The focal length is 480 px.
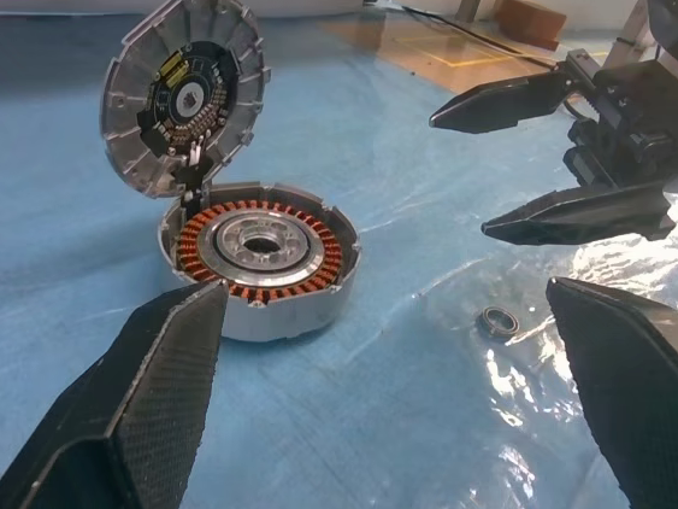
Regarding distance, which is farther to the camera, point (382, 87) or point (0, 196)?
point (382, 87)

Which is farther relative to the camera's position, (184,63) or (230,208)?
(230,208)

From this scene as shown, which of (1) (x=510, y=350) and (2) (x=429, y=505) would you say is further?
(1) (x=510, y=350)

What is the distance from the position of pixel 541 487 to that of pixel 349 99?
397 mm

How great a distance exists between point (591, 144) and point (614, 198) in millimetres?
38

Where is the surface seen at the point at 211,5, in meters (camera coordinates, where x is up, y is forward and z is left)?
(0.099, 0.185, 0.050)

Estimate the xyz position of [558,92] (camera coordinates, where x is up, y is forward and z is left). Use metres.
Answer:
(0.082, 0.238, -0.111)

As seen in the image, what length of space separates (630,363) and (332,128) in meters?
0.37

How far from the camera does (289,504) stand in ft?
0.52

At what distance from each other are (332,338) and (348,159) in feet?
0.62

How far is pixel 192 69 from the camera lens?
0.652 ft

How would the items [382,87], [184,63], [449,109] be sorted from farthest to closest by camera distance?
[382,87] → [449,109] → [184,63]

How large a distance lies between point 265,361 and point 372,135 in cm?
27.5

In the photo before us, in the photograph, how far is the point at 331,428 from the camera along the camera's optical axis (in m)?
0.19

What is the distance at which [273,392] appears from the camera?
19.2 centimetres

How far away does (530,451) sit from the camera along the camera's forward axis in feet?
0.65

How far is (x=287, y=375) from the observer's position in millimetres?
200

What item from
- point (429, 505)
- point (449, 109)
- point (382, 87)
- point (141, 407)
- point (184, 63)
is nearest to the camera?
point (141, 407)

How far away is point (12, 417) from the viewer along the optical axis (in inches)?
6.46

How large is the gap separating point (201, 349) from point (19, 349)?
0.14 m

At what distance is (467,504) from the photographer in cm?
17.3

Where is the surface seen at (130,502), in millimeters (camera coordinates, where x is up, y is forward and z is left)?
(-33, 63, 28)

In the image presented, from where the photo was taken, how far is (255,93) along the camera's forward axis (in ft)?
0.77
